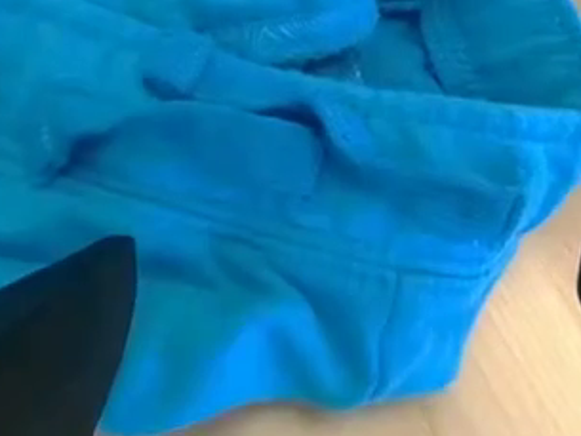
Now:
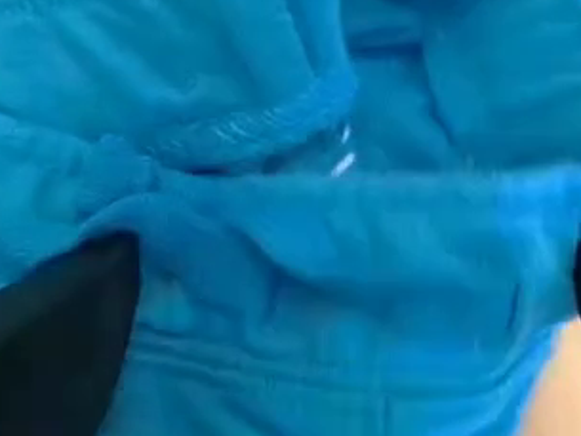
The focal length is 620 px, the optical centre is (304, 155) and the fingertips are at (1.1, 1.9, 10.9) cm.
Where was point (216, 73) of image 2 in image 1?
out of view
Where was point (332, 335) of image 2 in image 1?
[360, 218]
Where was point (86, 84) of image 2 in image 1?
out of view
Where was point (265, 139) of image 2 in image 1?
[307, 44]
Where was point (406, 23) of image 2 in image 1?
out of view
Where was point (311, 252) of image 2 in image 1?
[357, 146]
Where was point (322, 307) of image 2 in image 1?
[355, 194]
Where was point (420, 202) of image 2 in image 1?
[447, 118]
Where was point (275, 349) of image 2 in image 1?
[311, 224]
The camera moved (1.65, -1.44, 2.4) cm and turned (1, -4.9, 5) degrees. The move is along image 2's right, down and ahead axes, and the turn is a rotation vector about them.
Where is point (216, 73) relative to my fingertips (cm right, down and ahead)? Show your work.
In image 1: out of view, so can't triangulate
Estimated depth: about 11.3 cm
Right of the camera = (x - centre x) * depth / focal length = (216 - 304) * 11.3 / 620 = -1.6 cm
Down from the camera = (y - centre y) * depth / focal length = (73 - 155) * 11.3 / 620 = -1.5 cm
Offset = (right, down, depth) - fingertips = (-1.6, -1.5, 11.3) - (1.1, 1.9, 10.9) = (-2.7, -3.4, 0.4) cm
Between the fingers? no
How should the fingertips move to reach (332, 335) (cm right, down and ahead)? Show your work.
In image 1: (360, 218)
Lens distortion: small
With the camera's turn undone = (360, 218) rotated by (-1, 4.9, -5) degrees = (420, 222)
Disparity in y = 222 - 335 = -113 px
Pixels from centre = 222 - 155 = 67 px
Depth = (focal length * move down - pixels from centre * move ahead) / disparity = (620 * (-1.44) - 67 * 2.4) / (-113) = (-892.8 - 160.8) / (-113) = -1053.6 / (-113) = 9.3 cm
Right of the camera = (x - centre x) * depth / focal length = (332 - 304) * 9.3 / 620 = 0.4 cm
Down from the camera = (y - centre y) * depth / focal length = (335 - 155) * 9.3 / 620 = 2.7 cm
Offset = (right, down, depth) - fingertips = (0.4, 2.7, 9.3) - (1.1, 1.9, 10.9) = (-0.7, 0.8, -1.6) cm
Between the fingers? yes
